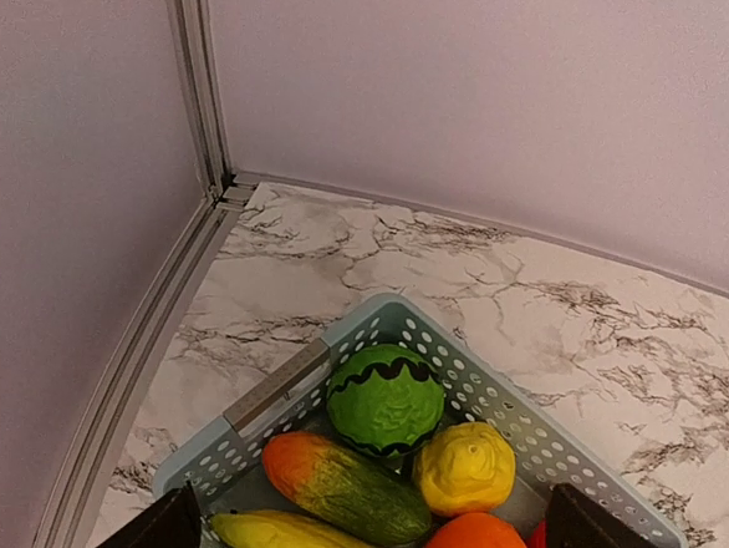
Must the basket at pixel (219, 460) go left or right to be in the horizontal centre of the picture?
right
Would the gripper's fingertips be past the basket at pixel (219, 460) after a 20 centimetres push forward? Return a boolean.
true
